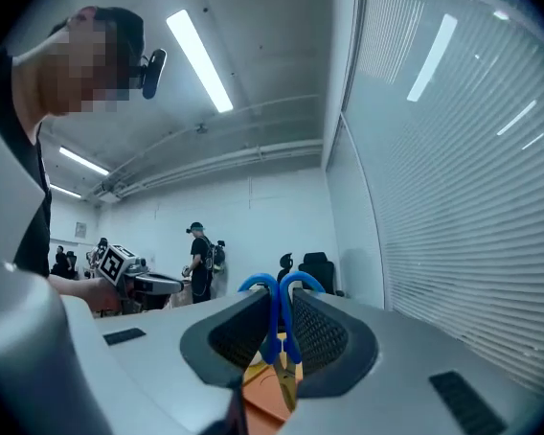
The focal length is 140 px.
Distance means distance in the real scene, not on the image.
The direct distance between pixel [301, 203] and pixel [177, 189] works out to 9.1 ft.
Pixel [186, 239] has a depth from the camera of 8.7 ft.
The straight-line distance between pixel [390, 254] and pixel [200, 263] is 7.5 ft.
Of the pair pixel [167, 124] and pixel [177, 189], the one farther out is pixel [177, 189].
